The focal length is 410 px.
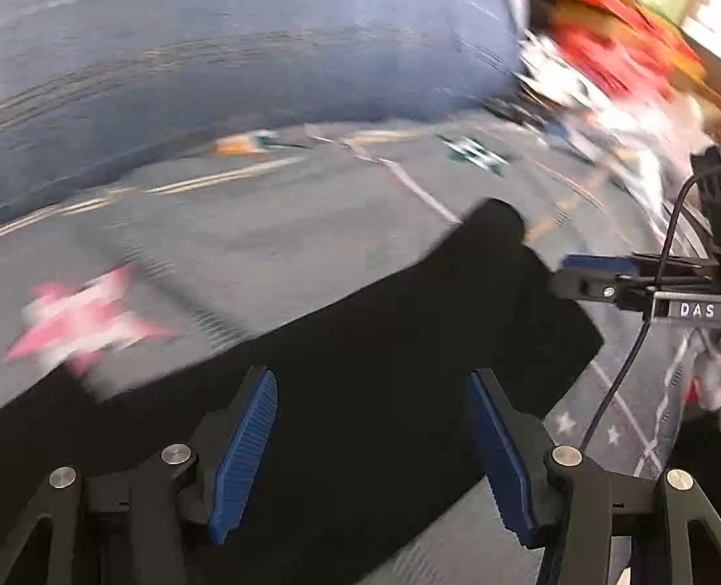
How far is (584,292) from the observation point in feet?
0.75

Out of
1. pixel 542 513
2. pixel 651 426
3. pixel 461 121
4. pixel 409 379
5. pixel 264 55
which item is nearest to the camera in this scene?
pixel 542 513

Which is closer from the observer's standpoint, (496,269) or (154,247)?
(154,247)

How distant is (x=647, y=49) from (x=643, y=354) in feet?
2.02

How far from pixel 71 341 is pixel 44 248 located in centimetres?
10.2

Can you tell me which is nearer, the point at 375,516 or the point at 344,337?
the point at 375,516

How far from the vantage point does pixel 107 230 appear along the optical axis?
268 millimetres

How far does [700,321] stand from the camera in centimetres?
16.4

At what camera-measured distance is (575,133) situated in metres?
0.60

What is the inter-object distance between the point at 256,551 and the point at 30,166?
1.111 feet

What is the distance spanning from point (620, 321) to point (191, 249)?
1.224 feet

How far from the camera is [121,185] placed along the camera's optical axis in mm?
320

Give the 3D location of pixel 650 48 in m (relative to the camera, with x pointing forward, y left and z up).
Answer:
(0.514, -0.541, 0.454)

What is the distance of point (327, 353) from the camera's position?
0.785 ft

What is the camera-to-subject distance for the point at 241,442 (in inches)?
3.42

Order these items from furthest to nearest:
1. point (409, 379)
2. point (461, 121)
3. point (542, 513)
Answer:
point (461, 121), point (409, 379), point (542, 513)

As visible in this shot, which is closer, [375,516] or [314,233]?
[375,516]

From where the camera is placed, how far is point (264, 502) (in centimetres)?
17.6

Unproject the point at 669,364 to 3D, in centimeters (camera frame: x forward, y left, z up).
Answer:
(31.5, -30.6, -7.5)

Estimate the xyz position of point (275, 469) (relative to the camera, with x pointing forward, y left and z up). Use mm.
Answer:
(188, 43, -89)

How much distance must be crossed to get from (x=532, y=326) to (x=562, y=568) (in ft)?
0.88

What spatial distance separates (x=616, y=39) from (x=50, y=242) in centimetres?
88.6

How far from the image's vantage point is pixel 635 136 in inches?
21.29
